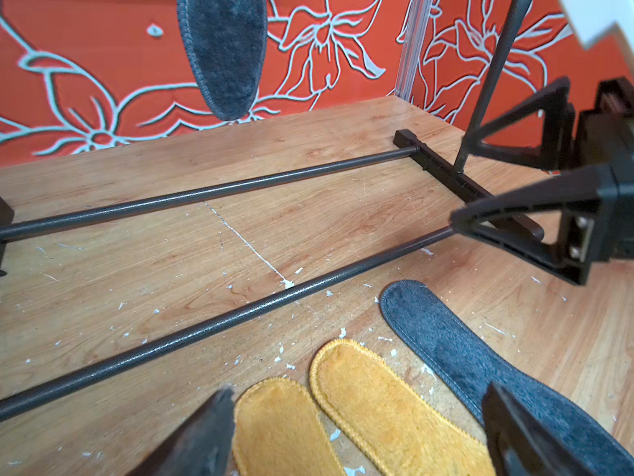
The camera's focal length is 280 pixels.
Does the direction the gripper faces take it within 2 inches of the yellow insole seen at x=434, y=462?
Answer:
No.
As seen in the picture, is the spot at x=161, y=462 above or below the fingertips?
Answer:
Below.
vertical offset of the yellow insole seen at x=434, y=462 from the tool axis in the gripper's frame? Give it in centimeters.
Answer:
13.3 down
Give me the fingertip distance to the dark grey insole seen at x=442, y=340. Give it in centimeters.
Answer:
19.7
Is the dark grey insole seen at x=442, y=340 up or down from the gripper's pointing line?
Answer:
down
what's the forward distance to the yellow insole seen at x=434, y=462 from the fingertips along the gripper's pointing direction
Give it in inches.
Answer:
2.0
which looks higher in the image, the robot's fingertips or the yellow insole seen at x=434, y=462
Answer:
The robot's fingertips.
